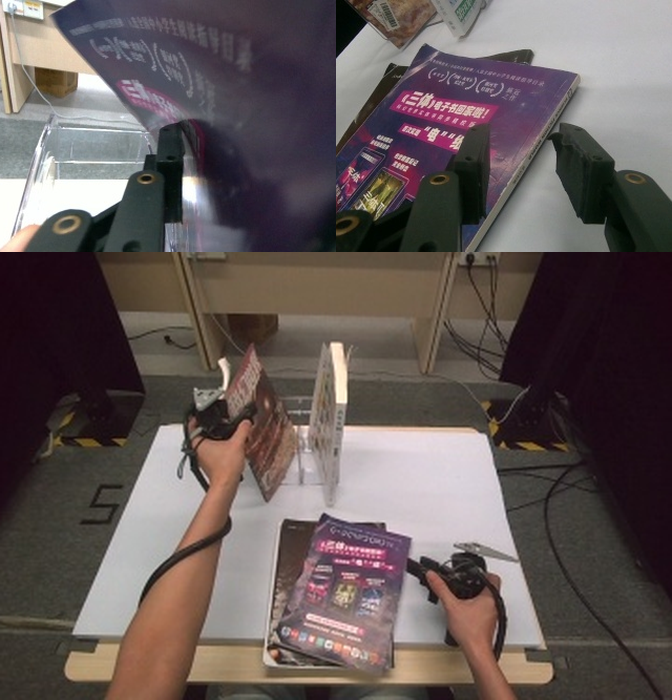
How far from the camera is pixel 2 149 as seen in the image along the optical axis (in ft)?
3.81

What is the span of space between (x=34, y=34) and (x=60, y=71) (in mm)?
429

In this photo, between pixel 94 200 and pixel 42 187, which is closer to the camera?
pixel 42 187

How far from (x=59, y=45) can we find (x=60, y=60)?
84 millimetres

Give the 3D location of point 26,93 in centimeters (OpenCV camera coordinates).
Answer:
(-93.5, -21.3, 153.1)

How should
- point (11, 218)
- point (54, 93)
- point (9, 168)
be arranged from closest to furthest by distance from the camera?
point (11, 218)
point (9, 168)
point (54, 93)

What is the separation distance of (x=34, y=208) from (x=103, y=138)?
88mm

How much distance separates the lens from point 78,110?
5.291ft

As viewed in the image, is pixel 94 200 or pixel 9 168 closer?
pixel 94 200

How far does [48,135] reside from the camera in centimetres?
16.2

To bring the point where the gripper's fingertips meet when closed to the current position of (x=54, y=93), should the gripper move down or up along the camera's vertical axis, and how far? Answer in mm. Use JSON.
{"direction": "up", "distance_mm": 242}

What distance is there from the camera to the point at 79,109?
162.3cm

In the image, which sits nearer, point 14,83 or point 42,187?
point 42,187

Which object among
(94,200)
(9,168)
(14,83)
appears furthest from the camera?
(14,83)

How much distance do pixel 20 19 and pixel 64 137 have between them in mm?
1264

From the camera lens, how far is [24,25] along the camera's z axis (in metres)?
1.17

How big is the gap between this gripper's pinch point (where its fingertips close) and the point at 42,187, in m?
0.11

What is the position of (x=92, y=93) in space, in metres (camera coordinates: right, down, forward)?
(-0.607, -0.260, 1.864)

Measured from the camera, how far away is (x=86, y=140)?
20.8 centimetres

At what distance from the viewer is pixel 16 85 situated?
1360 millimetres

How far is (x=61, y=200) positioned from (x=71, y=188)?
0.071ft

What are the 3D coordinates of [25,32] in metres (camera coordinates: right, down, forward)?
(-0.730, -0.483, 1.184)

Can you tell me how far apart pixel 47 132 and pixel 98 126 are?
1413 mm

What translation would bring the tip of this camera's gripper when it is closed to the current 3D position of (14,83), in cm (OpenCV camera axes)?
(-89.7, -25.2, 121.5)

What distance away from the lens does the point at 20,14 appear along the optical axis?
3.702ft

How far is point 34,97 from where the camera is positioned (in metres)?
1.61
